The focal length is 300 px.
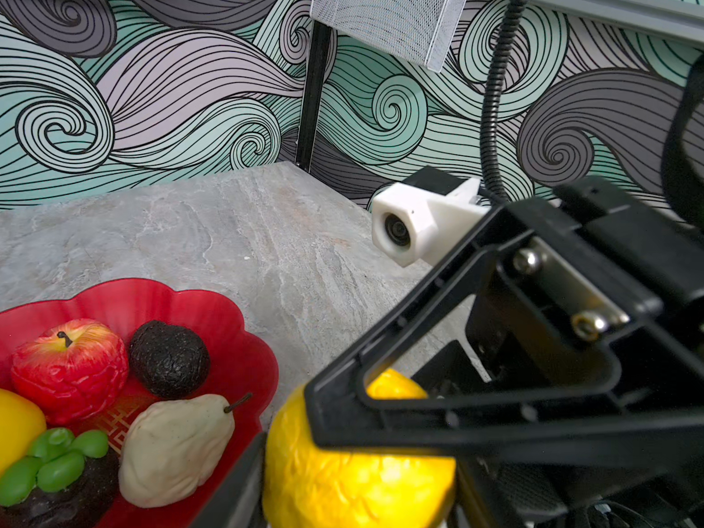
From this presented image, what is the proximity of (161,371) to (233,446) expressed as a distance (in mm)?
86

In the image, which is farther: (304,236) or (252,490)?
(304,236)

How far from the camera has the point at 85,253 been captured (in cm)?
39.6

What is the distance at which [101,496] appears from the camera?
197 mm

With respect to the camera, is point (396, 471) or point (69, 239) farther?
point (69, 239)

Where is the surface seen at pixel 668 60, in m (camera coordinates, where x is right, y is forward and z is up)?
(0.428, 0.417, 0.258)

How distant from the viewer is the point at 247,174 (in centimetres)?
67.7

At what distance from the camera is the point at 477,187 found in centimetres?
15.5

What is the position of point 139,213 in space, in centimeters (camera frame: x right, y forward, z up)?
(-33.7, 48.3, 7.4)

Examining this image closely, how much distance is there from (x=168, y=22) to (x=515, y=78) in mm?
570

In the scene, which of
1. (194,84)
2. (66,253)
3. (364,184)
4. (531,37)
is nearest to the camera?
(66,253)

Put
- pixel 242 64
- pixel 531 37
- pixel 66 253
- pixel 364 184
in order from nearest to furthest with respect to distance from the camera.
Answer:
pixel 66 253
pixel 531 37
pixel 242 64
pixel 364 184

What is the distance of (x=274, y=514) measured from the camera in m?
0.070

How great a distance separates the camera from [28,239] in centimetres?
38.9

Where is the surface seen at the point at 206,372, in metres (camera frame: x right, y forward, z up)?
(-0.136, 0.283, -0.095)

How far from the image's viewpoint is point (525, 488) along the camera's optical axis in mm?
105

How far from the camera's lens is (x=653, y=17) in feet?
1.299

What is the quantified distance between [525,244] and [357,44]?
0.721 metres

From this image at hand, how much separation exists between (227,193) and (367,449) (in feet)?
1.990

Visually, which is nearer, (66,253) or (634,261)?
(634,261)

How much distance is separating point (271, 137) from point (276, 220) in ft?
0.936

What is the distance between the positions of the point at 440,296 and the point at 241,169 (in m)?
0.696

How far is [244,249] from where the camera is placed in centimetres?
48.2
